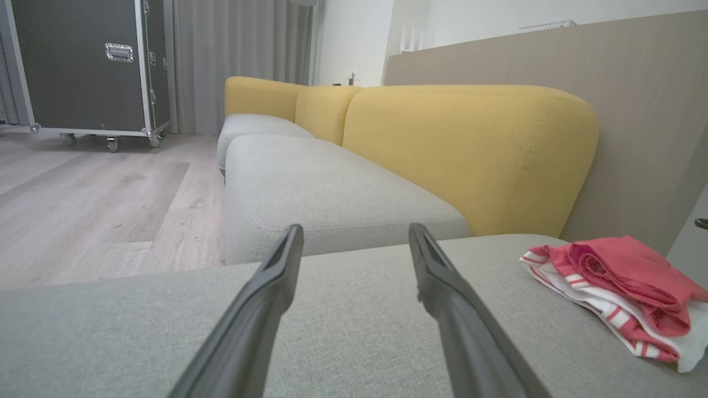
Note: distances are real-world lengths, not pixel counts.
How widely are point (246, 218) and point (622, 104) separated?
0.967 meters

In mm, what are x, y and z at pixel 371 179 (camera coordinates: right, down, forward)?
(52, -87, 764)

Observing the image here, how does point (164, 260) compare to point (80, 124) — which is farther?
point (80, 124)

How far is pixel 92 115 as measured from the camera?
1.781 metres

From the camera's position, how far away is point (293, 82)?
324.1 cm

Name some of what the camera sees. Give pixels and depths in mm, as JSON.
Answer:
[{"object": "rounded yellow upholstered backrest", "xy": [470, 149], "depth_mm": 743}, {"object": "black wheeled flight case", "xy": [83, 67], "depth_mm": 1665}]

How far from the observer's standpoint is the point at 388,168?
1114 mm

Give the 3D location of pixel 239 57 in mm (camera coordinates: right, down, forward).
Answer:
(-1244, -1679, 2916)

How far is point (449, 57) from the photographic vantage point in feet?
4.041

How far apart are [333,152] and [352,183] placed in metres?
0.440

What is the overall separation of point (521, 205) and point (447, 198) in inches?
7.87

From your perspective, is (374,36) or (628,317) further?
(374,36)

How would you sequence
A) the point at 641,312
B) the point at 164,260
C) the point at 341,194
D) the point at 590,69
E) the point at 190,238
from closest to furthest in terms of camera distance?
the point at 641,312 < the point at 341,194 < the point at 590,69 < the point at 164,260 < the point at 190,238

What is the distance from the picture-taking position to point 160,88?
224.7 cm

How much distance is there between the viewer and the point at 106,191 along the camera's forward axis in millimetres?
1294

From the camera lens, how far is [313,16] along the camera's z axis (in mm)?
3032

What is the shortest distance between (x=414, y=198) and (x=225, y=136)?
1241 mm

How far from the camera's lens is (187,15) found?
260.0 centimetres
